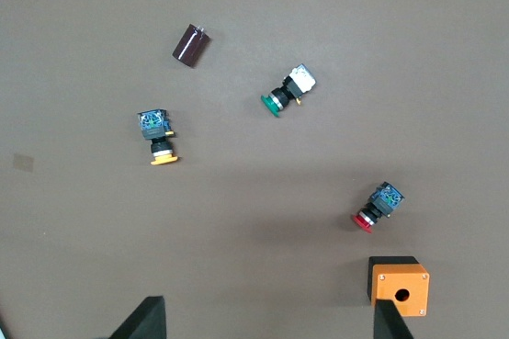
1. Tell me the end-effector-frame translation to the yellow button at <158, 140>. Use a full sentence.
In the tool frame, the yellow button at <158, 140> is offset from the fingertips by 18.7 centimetres to the left, 7.2 centimetres up and 36.6 centimetres forward.
